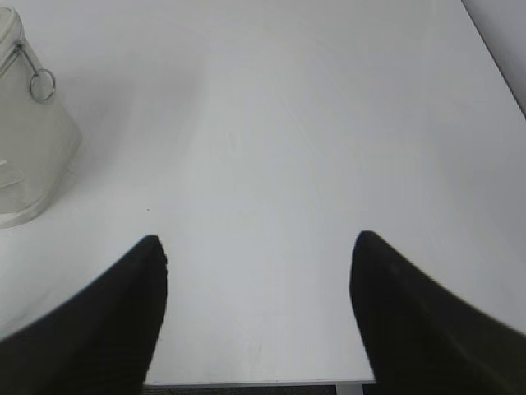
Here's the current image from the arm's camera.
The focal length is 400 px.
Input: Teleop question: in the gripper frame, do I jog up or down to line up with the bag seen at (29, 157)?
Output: down
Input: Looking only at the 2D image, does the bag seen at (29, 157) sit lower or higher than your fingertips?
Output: Higher
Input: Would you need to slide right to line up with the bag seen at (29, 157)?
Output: No
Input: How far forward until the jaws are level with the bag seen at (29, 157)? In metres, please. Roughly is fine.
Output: 0.23
